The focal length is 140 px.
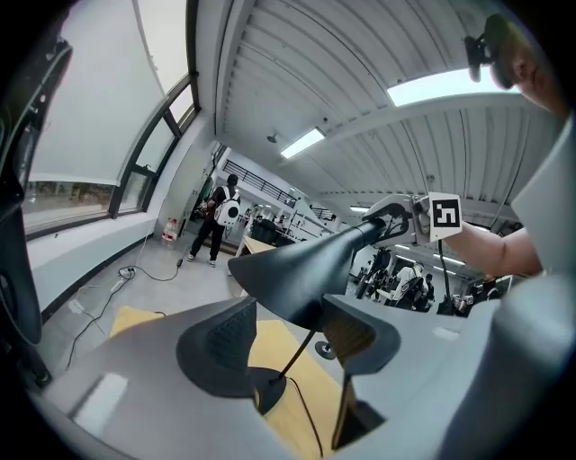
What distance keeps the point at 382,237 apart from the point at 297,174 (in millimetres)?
4171

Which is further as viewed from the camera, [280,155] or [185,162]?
[280,155]

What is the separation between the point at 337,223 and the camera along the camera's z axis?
4421 millimetres

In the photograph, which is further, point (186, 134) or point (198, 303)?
point (186, 134)

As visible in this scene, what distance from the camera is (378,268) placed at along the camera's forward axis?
123.0 centimetres

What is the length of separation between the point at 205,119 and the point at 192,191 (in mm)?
1417

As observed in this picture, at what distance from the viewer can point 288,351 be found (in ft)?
1.276

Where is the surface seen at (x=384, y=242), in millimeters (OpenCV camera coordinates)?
(207, 25, 247)

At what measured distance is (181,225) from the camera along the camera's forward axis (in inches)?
89.60

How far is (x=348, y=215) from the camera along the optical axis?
14.460ft

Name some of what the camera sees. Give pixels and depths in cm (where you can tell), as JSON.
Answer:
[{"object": "lamp shade", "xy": [288, 270]}, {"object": "thin stem", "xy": [297, 354], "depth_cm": 24.8}, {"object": "black cable", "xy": [308, 413]}]

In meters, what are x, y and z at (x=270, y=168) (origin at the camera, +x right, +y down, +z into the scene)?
(-0.462, -1.818, 3.757)

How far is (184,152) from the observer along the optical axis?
185.5 cm

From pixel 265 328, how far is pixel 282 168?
408.5 cm

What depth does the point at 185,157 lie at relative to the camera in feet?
6.203

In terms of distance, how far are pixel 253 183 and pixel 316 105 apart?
3742 mm

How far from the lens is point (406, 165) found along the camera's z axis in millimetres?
1632

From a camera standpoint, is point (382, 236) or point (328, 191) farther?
point (328, 191)
